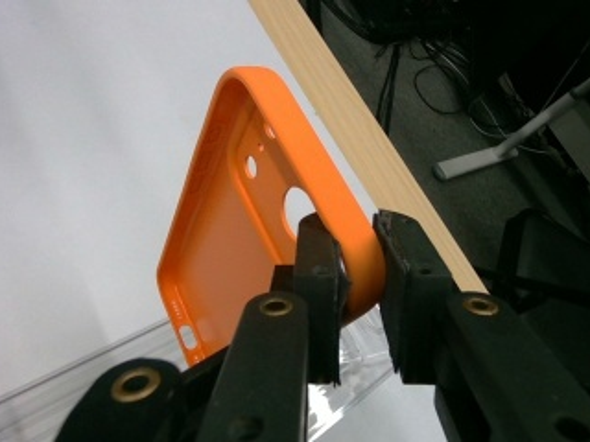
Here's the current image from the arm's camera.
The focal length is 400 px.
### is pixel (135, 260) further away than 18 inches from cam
No.

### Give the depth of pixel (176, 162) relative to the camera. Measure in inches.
14.1 inches.

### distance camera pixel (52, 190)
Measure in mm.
311 millimeters.

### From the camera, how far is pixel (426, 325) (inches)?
2.9 inches.

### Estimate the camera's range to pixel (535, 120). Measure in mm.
1415 millimeters.

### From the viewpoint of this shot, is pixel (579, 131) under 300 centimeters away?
Yes.

